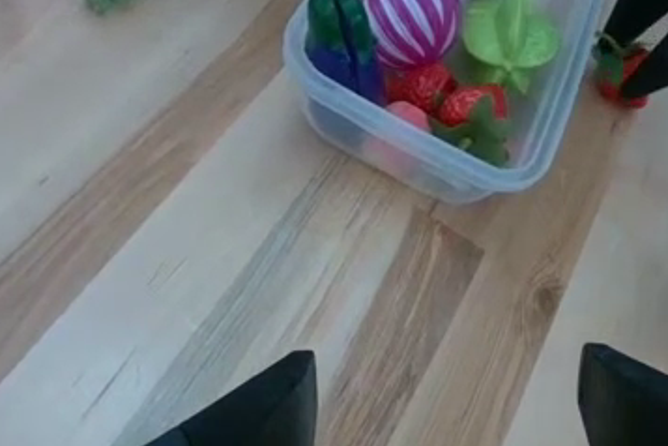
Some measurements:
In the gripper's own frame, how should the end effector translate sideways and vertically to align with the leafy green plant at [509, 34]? You'd move 4.7 cm right and 6.2 cm up.
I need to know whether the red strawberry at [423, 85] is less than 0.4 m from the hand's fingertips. yes
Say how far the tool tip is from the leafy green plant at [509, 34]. Looks like 22.8 cm.
